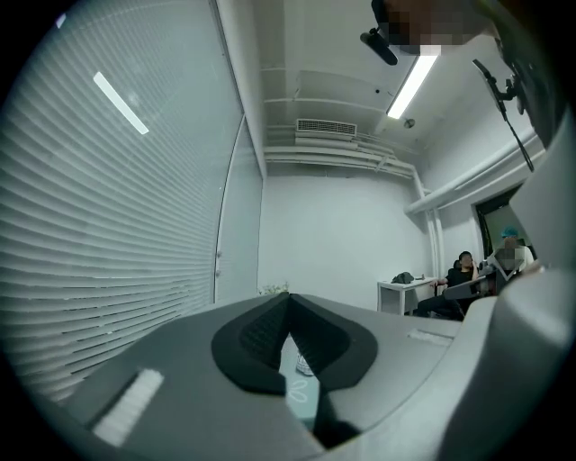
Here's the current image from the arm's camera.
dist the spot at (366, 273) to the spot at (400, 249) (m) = 0.91
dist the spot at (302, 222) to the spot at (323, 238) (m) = 0.41
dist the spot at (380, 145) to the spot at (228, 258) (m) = 3.00
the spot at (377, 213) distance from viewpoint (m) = 2.26
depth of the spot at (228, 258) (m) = 0.85
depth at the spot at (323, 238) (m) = 2.10
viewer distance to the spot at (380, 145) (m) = 2.00
